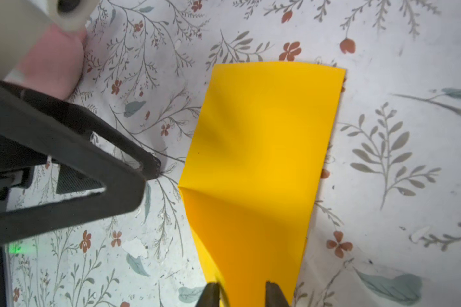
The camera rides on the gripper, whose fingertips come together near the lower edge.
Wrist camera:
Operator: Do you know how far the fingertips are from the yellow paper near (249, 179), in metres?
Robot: 0.067
